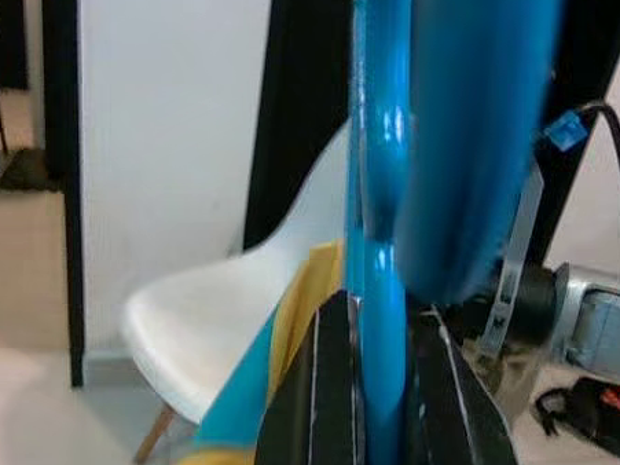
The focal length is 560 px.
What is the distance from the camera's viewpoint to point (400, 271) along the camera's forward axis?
0.067 m

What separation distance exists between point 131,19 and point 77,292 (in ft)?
1.655

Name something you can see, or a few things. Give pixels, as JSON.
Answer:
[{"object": "blue hanger", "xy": [441, 88]}]

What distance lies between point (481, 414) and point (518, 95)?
42 mm

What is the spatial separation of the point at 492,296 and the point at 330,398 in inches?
9.87

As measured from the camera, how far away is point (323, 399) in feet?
0.239

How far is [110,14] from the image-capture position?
89.4cm

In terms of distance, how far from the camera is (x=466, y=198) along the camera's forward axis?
5.7 centimetres

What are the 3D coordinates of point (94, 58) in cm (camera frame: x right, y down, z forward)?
(-34.3, -27.7, 90.8)

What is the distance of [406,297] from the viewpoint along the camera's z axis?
0.084 m

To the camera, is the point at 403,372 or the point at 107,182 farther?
the point at 107,182

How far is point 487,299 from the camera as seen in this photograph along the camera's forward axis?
0.304m

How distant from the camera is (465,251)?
0.206 ft

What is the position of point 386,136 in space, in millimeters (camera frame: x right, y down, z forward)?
(11, -14, 80)

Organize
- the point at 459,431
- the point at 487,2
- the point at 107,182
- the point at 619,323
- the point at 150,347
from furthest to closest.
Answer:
the point at 107,182 > the point at 150,347 > the point at 619,323 > the point at 459,431 > the point at 487,2

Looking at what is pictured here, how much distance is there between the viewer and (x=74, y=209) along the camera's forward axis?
99.4 centimetres

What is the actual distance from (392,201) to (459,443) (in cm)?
3.2

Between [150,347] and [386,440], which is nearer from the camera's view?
[386,440]
